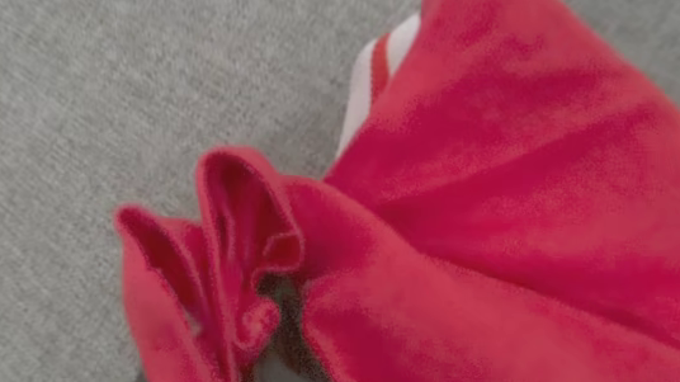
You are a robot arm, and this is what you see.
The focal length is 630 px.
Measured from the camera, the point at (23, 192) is 11.6 centimeters away.
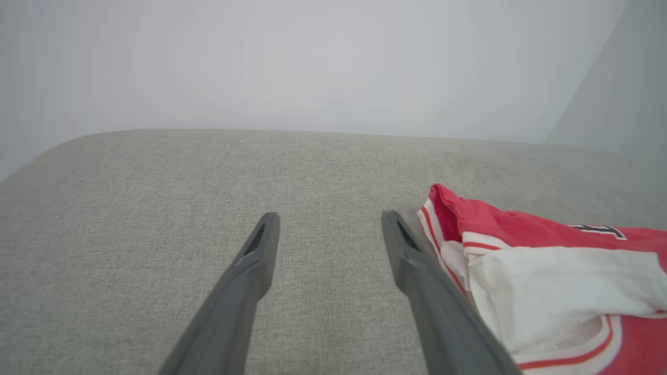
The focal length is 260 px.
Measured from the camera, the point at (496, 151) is 38.8 centimeters away.
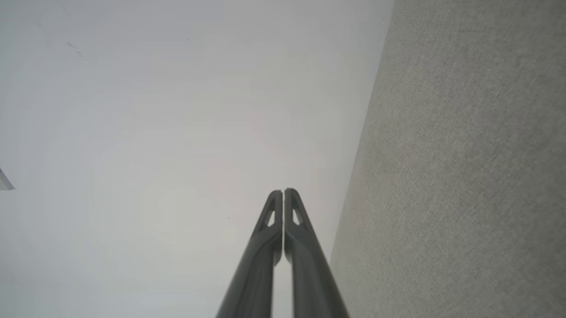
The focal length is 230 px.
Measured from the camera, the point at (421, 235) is 21.8 centimeters away.
